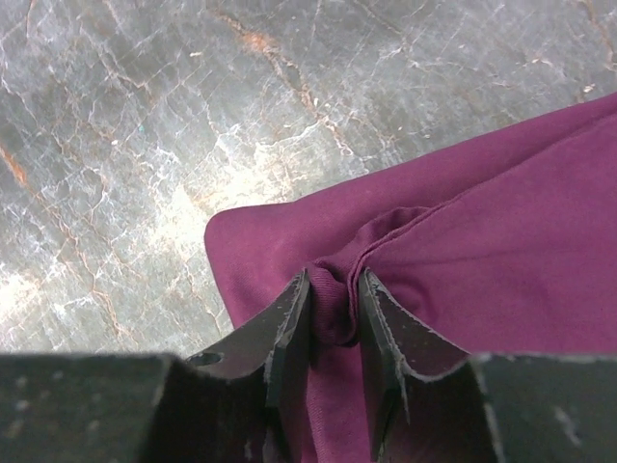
Now find how far the point at column 219, row 269 is from the point at column 114, row 305.
A) 11.9 centimeters
B) 4.2 centimeters
C) 20.0 centimeters
D) 7.1 centimeters

A

In this photo, does the point at column 114, row 305 lie less than 10 centimeters from the point the shot was taken from?
A) No
B) Yes

A

Is the point at column 283, row 101 nearer to the camera than the point at column 478, row 228, or the other way round?
A) the point at column 478, row 228
B) the point at column 283, row 101

A

